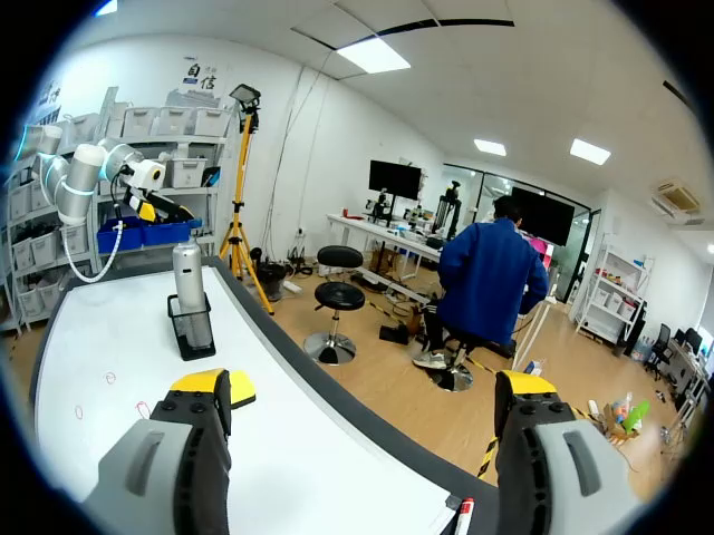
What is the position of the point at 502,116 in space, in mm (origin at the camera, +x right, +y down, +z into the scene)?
(1950, -2187, 2307)

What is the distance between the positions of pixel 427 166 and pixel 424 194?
665mm

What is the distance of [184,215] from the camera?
0.412 meters

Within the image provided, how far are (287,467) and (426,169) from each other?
5517mm

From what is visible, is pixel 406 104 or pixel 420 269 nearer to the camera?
pixel 406 104

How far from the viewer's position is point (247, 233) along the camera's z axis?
8.138 feet

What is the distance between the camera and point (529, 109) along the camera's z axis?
5.896 ft

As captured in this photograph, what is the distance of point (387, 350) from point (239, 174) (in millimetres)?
1824

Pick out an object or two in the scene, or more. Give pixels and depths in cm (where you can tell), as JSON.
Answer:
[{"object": "probe", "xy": [187, 275], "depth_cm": 29.7}, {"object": "pen", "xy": [463, 516]}]

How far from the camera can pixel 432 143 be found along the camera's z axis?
4662mm

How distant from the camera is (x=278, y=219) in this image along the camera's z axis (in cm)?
273.8

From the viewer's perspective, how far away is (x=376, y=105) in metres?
3.136

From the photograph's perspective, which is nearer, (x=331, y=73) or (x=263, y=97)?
(x=263, y=97)

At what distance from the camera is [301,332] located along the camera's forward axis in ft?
5.714

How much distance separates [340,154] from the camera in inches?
120.44

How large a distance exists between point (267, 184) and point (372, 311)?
1858mm

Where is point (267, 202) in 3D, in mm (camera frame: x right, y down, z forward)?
(-1133, -837, 2539)
